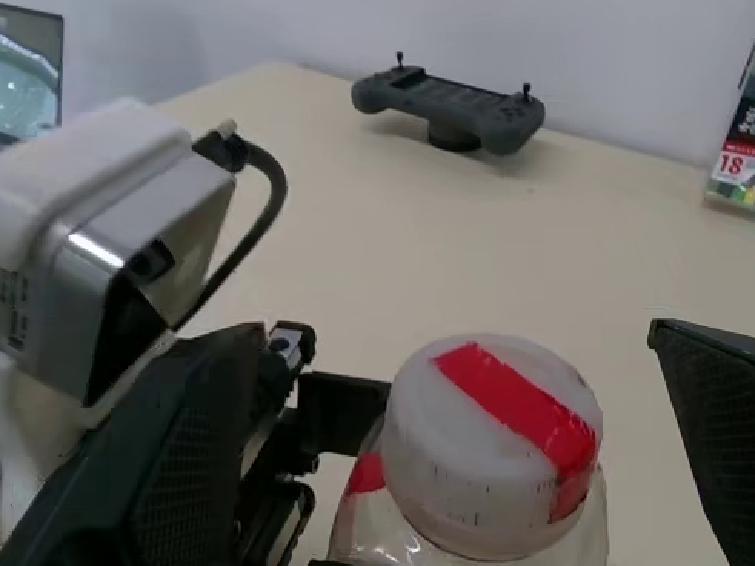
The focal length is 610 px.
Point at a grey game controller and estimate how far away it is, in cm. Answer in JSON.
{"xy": [469, 116], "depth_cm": 59.3}
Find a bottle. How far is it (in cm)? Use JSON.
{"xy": [475, 499], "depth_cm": 8.8}
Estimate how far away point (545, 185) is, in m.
0.593
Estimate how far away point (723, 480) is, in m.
0.082
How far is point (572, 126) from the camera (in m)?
0.688
